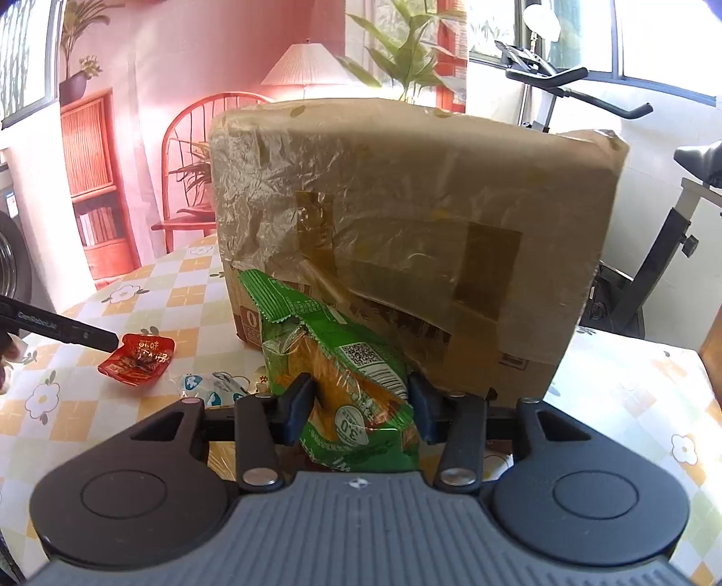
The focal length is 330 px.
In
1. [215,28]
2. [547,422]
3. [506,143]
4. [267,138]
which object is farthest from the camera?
[215,28]

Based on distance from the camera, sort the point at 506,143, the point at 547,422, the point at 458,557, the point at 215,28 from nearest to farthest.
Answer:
the point at 458,557 → the point at 547,422 → the point at 506,143 → the point at 215,28

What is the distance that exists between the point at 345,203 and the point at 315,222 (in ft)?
0.092

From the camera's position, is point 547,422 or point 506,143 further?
point 506,143

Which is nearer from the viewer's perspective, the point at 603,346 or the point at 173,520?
the point at 173,520

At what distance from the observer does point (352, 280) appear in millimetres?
222

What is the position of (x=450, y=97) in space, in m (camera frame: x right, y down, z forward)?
(0.291, -0.619, 0.889)

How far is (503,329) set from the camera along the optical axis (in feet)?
0.593

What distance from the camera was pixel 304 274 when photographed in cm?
24.2

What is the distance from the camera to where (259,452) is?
0.209 ft

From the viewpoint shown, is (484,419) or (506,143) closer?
(484,419)

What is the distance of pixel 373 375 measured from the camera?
0.122 metres

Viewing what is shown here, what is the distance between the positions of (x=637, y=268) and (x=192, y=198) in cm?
148.5

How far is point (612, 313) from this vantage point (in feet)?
2.502

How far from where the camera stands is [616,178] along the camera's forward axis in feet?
0.385

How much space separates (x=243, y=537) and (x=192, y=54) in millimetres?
993

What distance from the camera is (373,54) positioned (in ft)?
2.509

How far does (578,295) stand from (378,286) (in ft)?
0.397

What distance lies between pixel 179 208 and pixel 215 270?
50.4cm

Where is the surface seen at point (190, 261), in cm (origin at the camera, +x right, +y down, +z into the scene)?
(-29.0, -6.1, 53.4)

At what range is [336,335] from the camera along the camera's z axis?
0.458ft

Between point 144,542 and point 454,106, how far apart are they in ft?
3.721

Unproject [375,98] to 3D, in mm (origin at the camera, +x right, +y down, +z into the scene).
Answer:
(10, -107, 159)
